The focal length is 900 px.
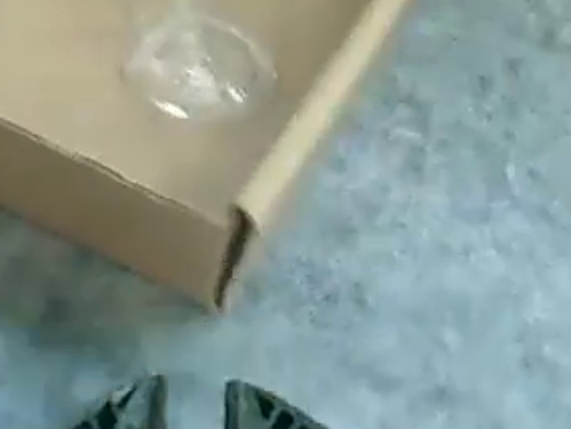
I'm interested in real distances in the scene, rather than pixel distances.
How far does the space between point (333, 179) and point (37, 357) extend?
85 millimetres

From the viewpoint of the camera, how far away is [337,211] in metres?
0.22

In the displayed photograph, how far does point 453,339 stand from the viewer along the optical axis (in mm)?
205

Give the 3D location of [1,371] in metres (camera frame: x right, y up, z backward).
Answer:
(-0.059, -0.032, -0.184)

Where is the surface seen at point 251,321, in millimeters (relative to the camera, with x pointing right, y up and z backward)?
(-8, -24, -199)

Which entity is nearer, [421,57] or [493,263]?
[493,263]

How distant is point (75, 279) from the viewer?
198 mm

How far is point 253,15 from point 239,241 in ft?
0.32

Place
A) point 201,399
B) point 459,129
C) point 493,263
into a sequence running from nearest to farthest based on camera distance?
point 201,399 < point 493,263 < point 459,129

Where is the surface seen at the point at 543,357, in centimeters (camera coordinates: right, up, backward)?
(5.8, -3.2, -20.6)

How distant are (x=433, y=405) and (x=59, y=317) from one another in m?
0.08

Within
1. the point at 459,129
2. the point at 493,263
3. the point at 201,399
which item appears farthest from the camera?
the point at 459,129

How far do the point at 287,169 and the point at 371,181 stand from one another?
59mm

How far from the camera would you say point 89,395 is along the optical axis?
184 millimetres

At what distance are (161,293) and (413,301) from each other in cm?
5.8

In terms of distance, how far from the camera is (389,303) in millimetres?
208

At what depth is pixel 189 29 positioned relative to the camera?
0.805ft

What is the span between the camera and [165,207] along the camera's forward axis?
172 mm

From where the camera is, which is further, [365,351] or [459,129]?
[459,129]

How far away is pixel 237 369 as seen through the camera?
7.58 inches

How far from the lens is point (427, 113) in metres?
0.24

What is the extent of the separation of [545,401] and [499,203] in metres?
0.05
